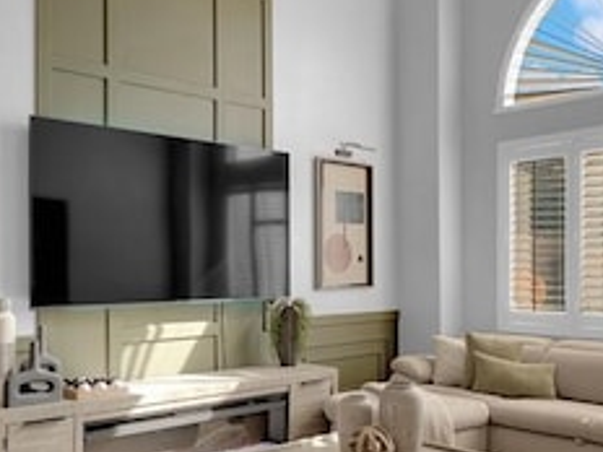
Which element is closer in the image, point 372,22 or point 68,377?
point 68,377

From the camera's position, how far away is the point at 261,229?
15.7 ft

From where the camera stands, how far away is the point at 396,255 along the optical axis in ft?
19.1

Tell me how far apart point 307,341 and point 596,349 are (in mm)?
1927

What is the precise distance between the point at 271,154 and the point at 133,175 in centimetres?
105

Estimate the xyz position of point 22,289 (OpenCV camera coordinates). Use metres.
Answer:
(-1.53, 0.36, 3.84)

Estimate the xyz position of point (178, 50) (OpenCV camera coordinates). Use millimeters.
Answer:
(-781, -1098, 4555)

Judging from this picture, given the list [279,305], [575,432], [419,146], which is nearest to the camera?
[575,432]

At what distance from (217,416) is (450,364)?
172 centimetres

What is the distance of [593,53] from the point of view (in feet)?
16.8

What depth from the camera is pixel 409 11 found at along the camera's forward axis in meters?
5.86

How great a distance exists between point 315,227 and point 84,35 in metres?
2.05

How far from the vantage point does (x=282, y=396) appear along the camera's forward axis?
14.6 feet

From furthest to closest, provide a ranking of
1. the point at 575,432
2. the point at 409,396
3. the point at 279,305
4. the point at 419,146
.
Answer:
the point at 419,146 → the point at 279,305 → the point at 575,432 → the point at 409,396

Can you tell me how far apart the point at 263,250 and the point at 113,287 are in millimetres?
1123

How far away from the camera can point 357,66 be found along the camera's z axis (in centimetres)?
564

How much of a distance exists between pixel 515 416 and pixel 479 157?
2.24 metres

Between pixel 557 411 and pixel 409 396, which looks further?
pixel 557 411

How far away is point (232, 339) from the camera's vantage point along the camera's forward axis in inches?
187

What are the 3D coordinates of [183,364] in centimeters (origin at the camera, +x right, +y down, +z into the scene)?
(-76, 91, 449)

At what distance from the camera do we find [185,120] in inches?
180

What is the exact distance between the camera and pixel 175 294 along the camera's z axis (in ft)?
14.2

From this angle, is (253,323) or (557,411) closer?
(557,411)
